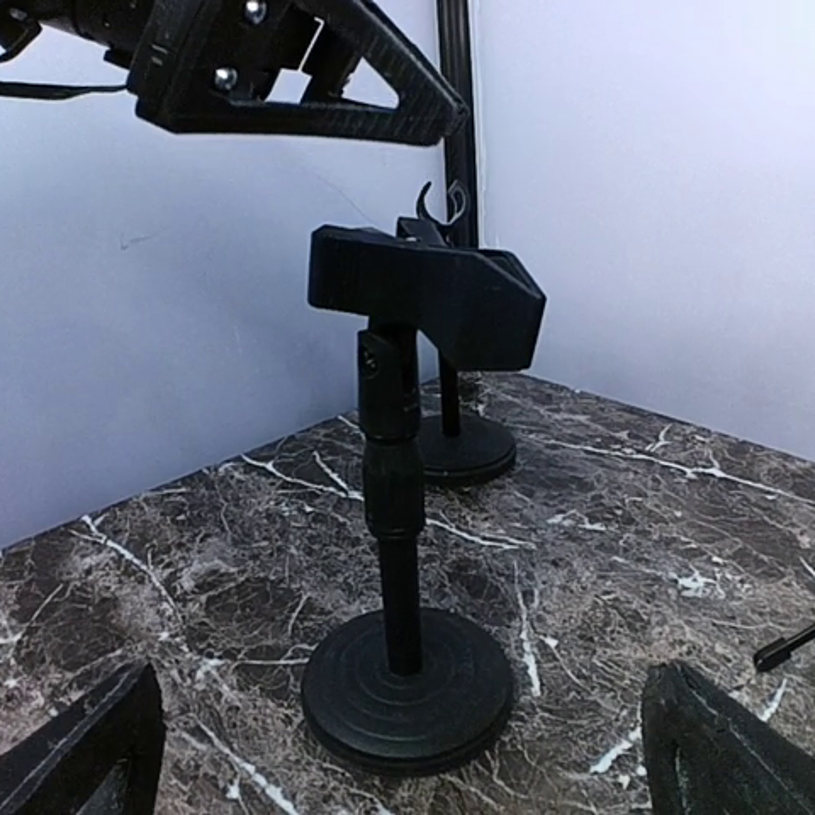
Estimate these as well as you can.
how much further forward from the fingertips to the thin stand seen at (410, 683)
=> 11.8 centimetres
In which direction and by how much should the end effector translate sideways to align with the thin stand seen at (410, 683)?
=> Right: 0.4 centimetres
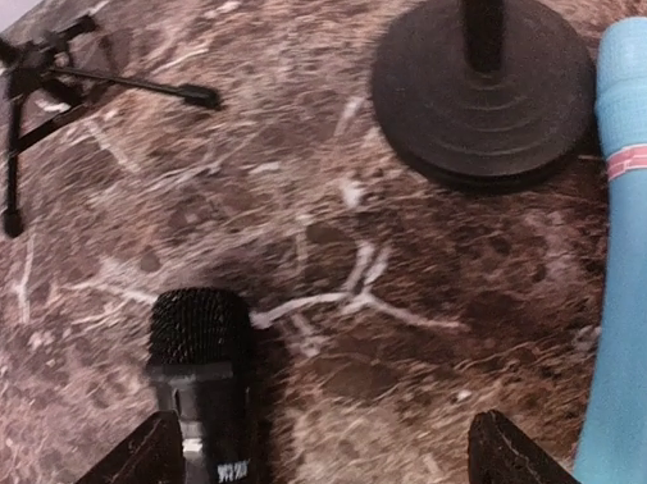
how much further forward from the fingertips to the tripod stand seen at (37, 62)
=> 16.2 centimetres
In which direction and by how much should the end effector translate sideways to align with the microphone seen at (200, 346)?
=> Left: 4.6 centimetres
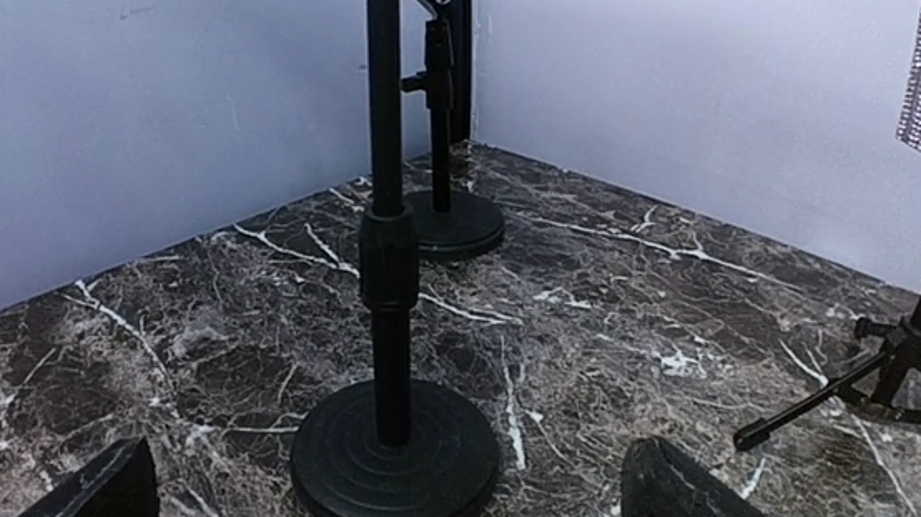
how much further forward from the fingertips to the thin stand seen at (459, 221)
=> 37.4 centimetres
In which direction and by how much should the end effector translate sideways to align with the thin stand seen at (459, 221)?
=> Right: 6.2 centimetres
